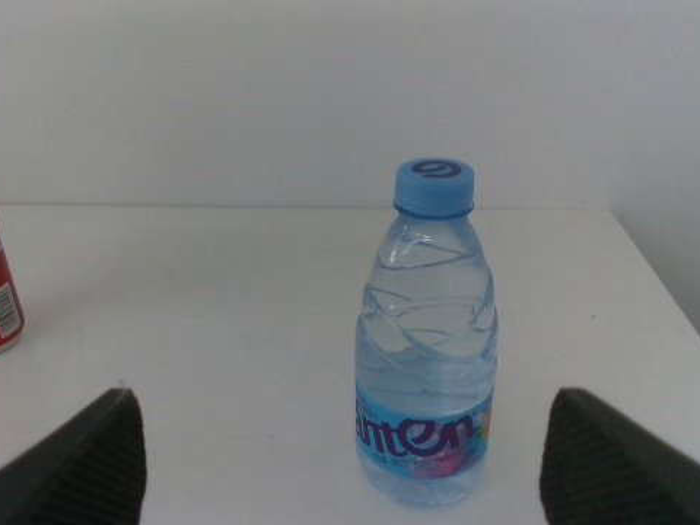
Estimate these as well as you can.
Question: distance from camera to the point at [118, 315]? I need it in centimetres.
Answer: About 46.5 centimetres.

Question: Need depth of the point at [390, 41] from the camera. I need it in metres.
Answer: About 0.573 metres.

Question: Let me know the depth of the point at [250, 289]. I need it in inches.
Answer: About 19.7 inches.

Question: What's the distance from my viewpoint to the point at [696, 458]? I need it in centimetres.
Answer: About 34.4 centimetres.

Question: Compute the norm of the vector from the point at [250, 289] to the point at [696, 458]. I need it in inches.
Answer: About 12.0 inches.

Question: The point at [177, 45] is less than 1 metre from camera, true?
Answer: Yes.

